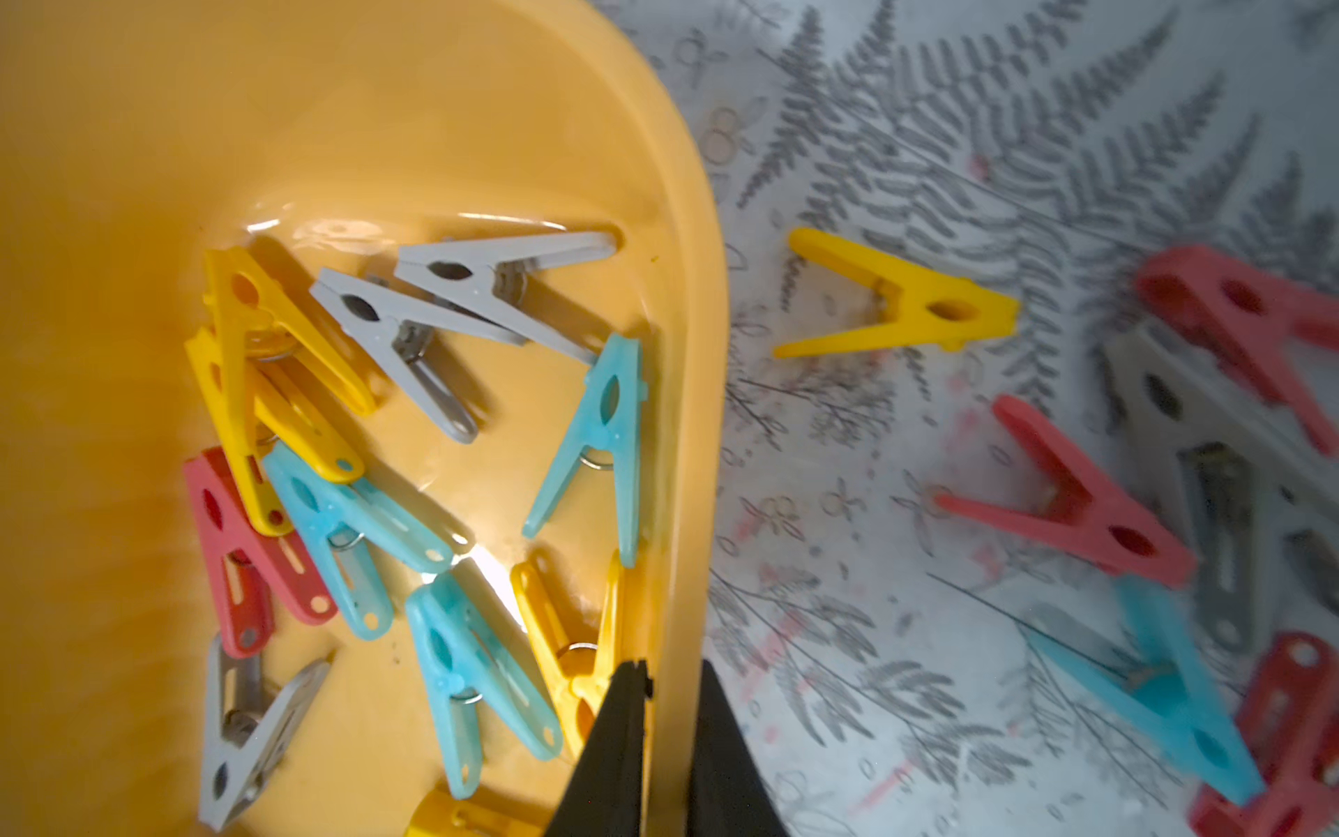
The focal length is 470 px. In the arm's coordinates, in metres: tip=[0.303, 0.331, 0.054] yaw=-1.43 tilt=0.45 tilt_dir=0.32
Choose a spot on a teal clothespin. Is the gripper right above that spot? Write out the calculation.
Teal clothespin: pixel (467, 667)
Going straight down, the gripper lands at: (665, 686)
Error right in the image ≈ -0.055 m
Error up in the image ≈ -0.012 m, ignoring height (the point only appears above the landing spot because of the viewpoint)
Image right, in the arm's axes = (cos(yaw), sin(yaw)) = (cos(-1.43), sin(-1.43)) = (0.140, -0.990)
Image up, in the arm's axes = (-sin(yaw), cos(yaw)) = (0.990, 0.140)
Move = error right * image right + error up * image up = -0.055 * (0.140, -0.990) + (-0.012) * (0.990, 0.140) = (-0.020, 0.053) m
Target = tip + move = (0.303, 0.331) + (-0.020, 0.053) = (0.283, 0.384) m
Distance to move = sqrt((-0.020)^2 + 0.053^2) = 0.057 m
Lined up (within 0.02 m)? 0.057 >= 0.02, so no
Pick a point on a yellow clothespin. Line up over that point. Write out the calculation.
Yellow clothespin: pixel (941, 309)
Going straight down, the gripper lands at: (665, 686)
Error right in the image ≈ 0.064 m
Error up in the image ≈ 0.075 m
Image right, in the arm's axes = (cos(yaw), sin(yaw)) = (cos(-1.43), sin(-1.43)) = (0.140, -0.990)
Image up, in the arm's axes = (-sin(yaw), cos(yaw)) = (0.990, 0.140)
Move = error right * image right + error up * image up = 0.064 * (0.140, -0.990) + 0.075 * (0.990, 0.140) = (0.083, -0.053) m
Target = tip + move = (0.303, 0.331) + (0.083, -0.053) = (0.386, 0.278) m
Distance to move = sqrt(0.083^2 + (-0.053)^2) = 0.098 m
Lined up to begin with (within 0.02 m)? 0.098 >= 0.02, so no
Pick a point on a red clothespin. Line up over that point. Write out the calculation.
Red clothespin: pixel (267, 565)
Going straight down, the gripper lands at: (665, 686)
Error right in the image ≈ -0.112 m
Error up in the image ≈ 0.012 m
Image right, in the arm's axes = (cos(yaw), sin(yaw)) = (cos(-1.43), sin(-1.43)) = (0.140, -0.990)
Image up, in the arm's axes = (-sin(yaw), cos(yaw)) = (0.990, 0.140)
Move = error right * image right + error up * image up = -0.112 * (0.140, -0.990) + 0.012 * (0.990, 0.140) = (-0.004, 0.113) m
Target = tip + move = (0.303, 0.331) + (-0.004, 0.113) = (0.299, 0.444) m
Distance to move = sqrt((-0.004)^2 + 0.113^2) = 0.113 m
Lined up to begin with (within 0.02 m)? 0.113 >= 0.02, so no
